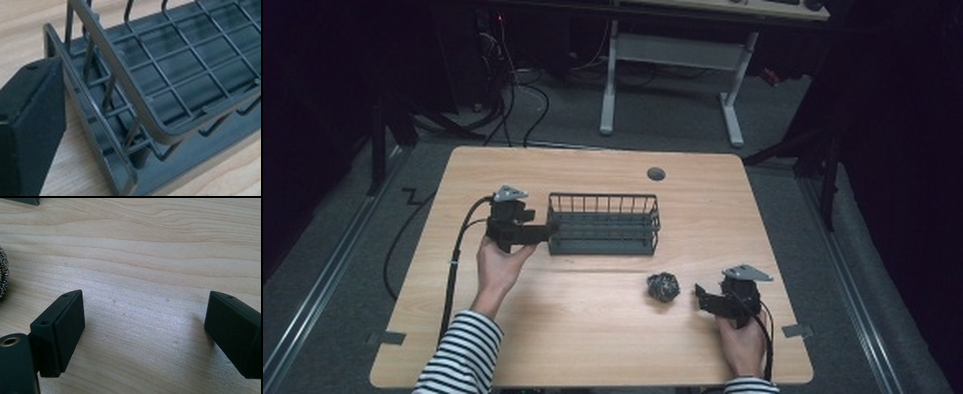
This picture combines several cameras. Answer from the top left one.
1. What's the distance to pixel column 260, row 61 from the camera position?
242 millimetres
2. What's the distance to the basket at column 247, row 30 from the camera position?
252 millimetres
3. What's the distance to pixel column 88, row 188 from the camera position?
205 millimetres
